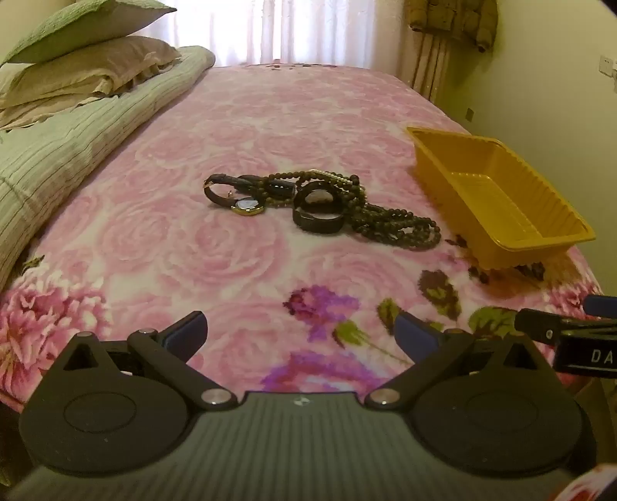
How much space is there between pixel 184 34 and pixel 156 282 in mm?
1980

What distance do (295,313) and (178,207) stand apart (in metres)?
0.201

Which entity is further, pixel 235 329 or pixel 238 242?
pixel 238 242

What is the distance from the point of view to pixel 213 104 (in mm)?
681

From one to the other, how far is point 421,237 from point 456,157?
205 millimetres

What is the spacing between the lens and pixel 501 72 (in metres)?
1.220

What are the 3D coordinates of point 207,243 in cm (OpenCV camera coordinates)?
(-9.6, 0.0, 28.3)

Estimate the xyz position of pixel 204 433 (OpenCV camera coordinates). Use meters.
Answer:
(-0.020, 0.038, 0.046)

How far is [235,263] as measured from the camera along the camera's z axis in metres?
0.265

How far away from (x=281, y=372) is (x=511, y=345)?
15.4 cm

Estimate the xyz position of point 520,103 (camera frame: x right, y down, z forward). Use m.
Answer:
(1.256, -0.808, 1.146)

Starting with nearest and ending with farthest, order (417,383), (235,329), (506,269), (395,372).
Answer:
(417,383)
(395,372)
(235,329)
(506,269)

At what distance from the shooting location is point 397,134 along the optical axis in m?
0.549

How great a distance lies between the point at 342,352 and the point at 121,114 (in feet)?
1.841

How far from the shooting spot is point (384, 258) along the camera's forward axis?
0.917 feet

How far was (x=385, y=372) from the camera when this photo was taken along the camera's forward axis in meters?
0.189

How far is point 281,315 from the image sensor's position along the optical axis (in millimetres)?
224

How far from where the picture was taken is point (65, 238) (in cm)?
27.0

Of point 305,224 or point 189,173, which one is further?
point 189,173

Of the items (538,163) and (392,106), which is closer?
(392,106)

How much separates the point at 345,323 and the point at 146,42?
900mm

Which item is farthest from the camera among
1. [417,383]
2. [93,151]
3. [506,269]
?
[93,151]

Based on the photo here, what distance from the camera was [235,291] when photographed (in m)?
0.240
